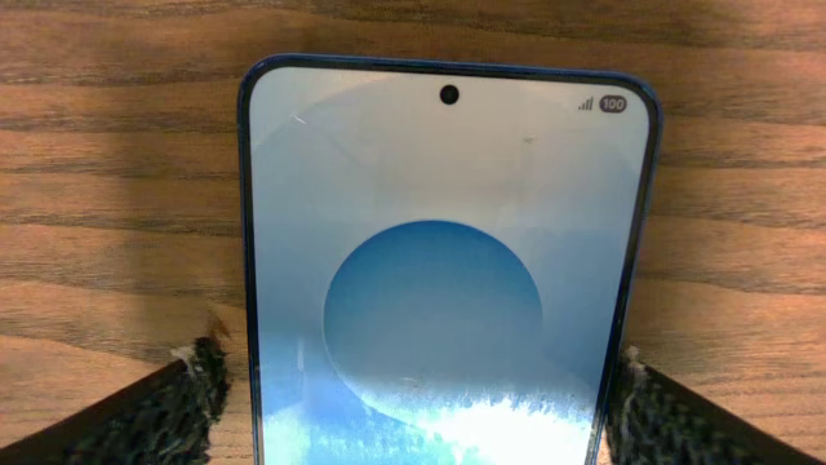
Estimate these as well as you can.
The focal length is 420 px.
Q1. My fingers vs the phone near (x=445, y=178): how far apart, left to right? Tell me briefly.
A1. About 0.6 centimeters to the right.

Q2. What's the distance from my viewpoint to the phone? Tell me briefly.
A2. 7.6 centimeters from the camera.

Q3. For the tool to point directly at the phone, does it move up or down in the camera picture? Answer in a sentence.
A3. I'd say up.

